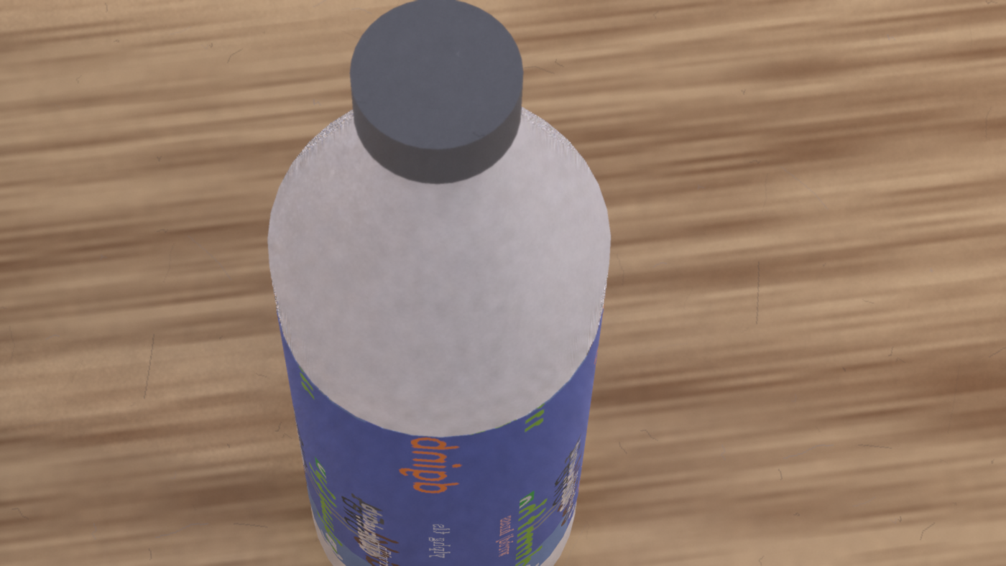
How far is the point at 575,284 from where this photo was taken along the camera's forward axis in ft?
1.48

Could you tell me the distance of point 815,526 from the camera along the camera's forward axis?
0.60 metres

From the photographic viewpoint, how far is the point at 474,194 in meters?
0.42

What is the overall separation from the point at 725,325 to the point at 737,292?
0.034 feet

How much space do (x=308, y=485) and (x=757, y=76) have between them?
183 millimetres

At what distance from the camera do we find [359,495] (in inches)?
20.34

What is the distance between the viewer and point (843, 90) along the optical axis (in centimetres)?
65.3

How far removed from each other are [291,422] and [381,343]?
0.555 ft

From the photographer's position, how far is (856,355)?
0.62 m

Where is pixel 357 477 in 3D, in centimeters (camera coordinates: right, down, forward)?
(-3.1, 4.2, 50.6)

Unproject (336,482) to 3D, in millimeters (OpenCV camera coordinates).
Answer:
(-37, 44, 520)

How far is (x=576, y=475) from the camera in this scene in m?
0.55

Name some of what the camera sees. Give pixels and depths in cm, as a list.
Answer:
- bottle (440, 303): 43.6 cm

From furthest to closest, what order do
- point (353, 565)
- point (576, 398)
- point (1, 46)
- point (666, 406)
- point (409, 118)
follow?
point (1, 46)
point (666, 406)
point (353, 565)
point (576, 398)
point (409, 118)

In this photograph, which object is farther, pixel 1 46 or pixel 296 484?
pixel 1 46

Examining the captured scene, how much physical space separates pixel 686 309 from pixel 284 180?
0.604ft

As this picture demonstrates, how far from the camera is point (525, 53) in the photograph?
2.152 feet

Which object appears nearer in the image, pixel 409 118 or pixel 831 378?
pixel 409 118
